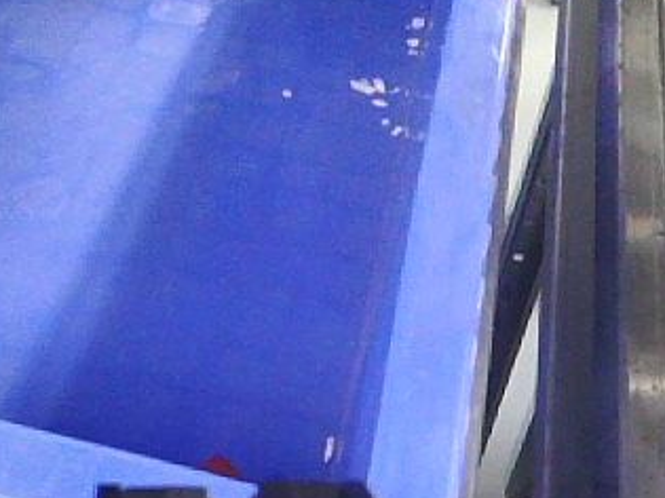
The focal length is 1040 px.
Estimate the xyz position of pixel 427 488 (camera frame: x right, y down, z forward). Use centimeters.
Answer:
(1.8, 4.6, 20.1)

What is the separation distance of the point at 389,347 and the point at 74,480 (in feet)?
0.236

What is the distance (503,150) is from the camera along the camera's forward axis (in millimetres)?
280

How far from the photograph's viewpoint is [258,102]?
1.802ft

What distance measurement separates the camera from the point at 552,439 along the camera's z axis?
46.7cm

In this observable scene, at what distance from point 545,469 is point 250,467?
0.138 m

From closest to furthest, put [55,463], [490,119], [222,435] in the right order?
[55,463], [490,119], [222,435]

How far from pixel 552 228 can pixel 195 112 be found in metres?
0.192

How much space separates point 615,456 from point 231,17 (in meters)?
0.335

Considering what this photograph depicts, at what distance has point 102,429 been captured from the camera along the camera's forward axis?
39.8cm

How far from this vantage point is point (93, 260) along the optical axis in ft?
1.501

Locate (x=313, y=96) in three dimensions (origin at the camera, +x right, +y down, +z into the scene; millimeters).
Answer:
(-10, -82, 558)

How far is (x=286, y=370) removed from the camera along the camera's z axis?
0.429 meters

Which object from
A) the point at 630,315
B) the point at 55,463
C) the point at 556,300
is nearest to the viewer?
the point at 55,463

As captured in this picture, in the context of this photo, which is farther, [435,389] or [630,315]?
[630,315]

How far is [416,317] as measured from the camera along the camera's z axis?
230 mm

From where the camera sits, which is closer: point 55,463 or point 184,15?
point 55,463

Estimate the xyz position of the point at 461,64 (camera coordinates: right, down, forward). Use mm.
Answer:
(36, -52, 298)

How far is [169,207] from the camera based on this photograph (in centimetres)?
48.7

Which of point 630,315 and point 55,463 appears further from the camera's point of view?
point 630,315

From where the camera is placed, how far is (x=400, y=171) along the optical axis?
0.523 m

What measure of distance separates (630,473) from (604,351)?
0.081 m

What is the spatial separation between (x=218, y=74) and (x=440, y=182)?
1.059 ft
